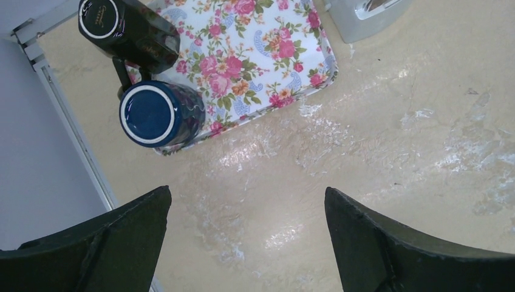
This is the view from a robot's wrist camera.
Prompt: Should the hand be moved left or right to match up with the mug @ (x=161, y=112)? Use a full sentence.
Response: Relative to the end effector, the mug @ (x=161, y=112) falls on the left.

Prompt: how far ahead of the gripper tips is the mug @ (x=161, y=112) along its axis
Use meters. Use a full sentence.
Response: Along the gripper's pointing direction, the mug @ (x=161, y=112) lies ahead of the fingertips by 0.162 m.

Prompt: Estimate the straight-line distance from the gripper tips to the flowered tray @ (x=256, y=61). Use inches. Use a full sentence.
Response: The distance separating the flowered tray @ (x=256, y=61) from the fingertips is 10.8 in.

